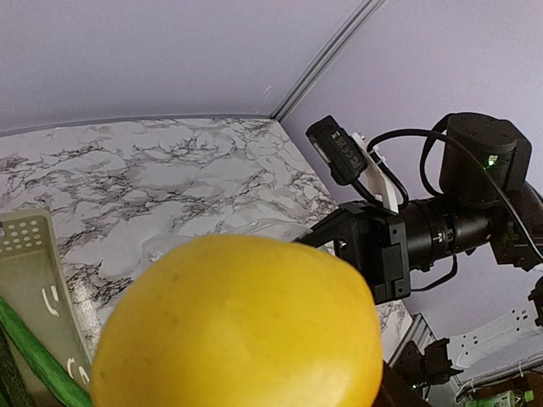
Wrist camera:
The depth of the point at (305, 184) minus the depth of the point at (52, 266) comes out to 43.8 cm.
In this image, the depth of the point at (389, 207) is roughly 20.9 cm.
The camera's distance to the point at (400, 144) is greater than its distance to the point at (92, 331) by 36.7 cm.
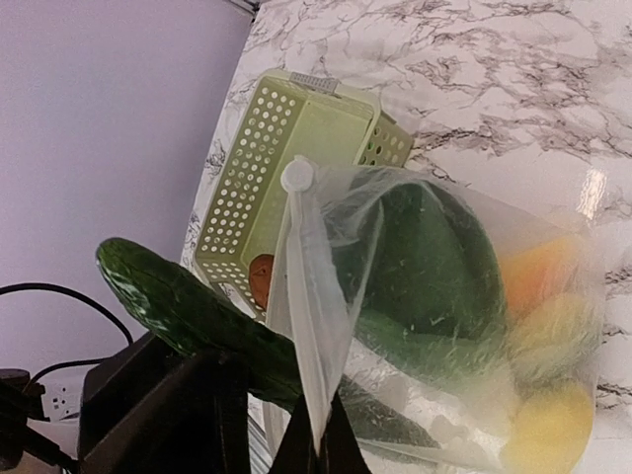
The depth of the point at (587, 359) minus the depth of the point at (232, 345) comes out to 8.8 cm.
In this image, the depth of the point at (206, 174) is roughly 65.1 cm.
The camera's distance to the point at (204, 85) is greater than its distance to the point at (460, 172) by 37.3 cm.
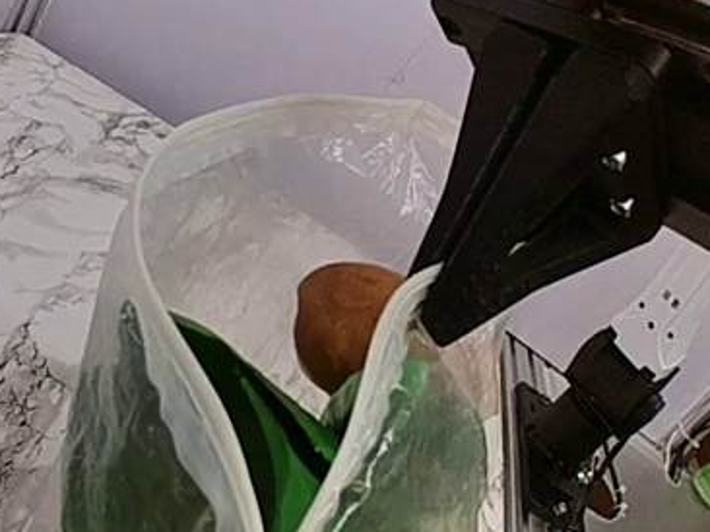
The depth of the point at (160, 57) minus the depth of the point at (462, 43) comes out to 55.1 cm.
In this image, the depth of the point at (55, 296) is roughly 39.0 cm.
The camera's distance to the point at (462, 329) is greater than its distance to the point at (136, 315) by 5.0 cm.
